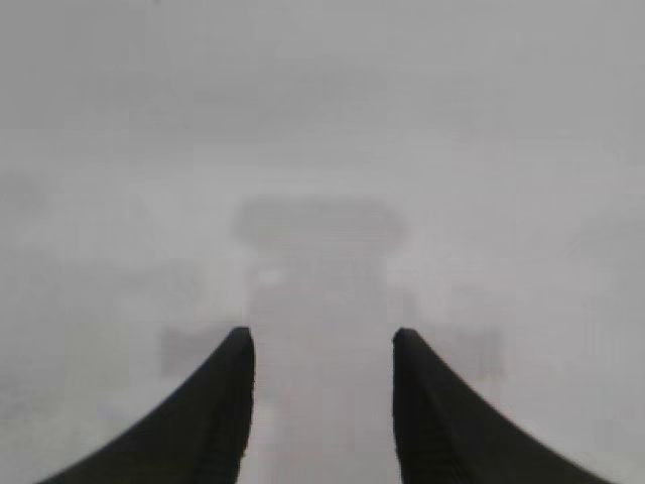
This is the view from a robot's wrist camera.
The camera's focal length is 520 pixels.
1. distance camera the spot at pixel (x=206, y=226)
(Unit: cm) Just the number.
24.4
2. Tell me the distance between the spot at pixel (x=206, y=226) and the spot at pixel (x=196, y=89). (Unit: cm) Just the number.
6.7
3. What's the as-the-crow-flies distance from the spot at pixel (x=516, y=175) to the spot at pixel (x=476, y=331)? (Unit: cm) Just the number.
7.6
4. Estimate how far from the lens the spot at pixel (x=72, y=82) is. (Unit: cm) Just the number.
25.0
